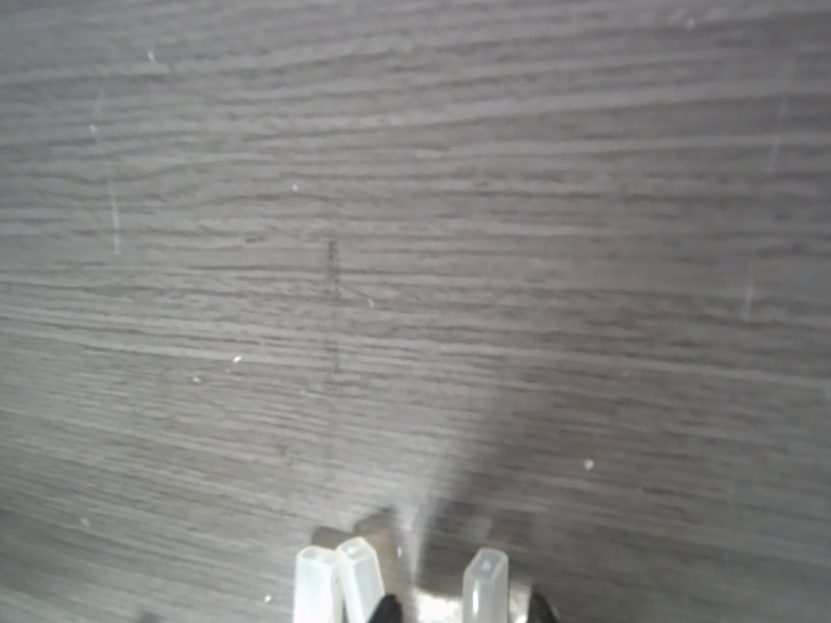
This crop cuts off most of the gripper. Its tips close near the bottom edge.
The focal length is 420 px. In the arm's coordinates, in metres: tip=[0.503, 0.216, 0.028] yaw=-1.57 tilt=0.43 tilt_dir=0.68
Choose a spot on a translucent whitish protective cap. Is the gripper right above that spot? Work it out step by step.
Translucent whitish protective cap: at (485, 579)
Where the gripper would land: (473, 614)
Error right in the picture ≈ 0.003 m
Error up in the picture ≈ 0.007 m
Picture right, in the arm's axes = (cos(yaw), sin(yaw)) = (cos(-1.57), sin(-1.57)) = (0.001, -1.000)
Picture up, in the arm's axes = (-sin(yaw), cos(yaw)) = (1.000, 0.001)
Move = error right * picture right + error up * picture up = 0.003 * (0.001, -1.000) + 0.007 * (1.000, 0.001) = (0.007, -0.003) m
New position = tip + move = (0.503, 0.216) + (0.007, -0.003) = (0.510, 0.213) m
Distance to move = sqrt(0.007^2 + (-0.003)^2) = 0.008 m
Lined up (within 0.02 m)? 0.008 < 0.02, so yes
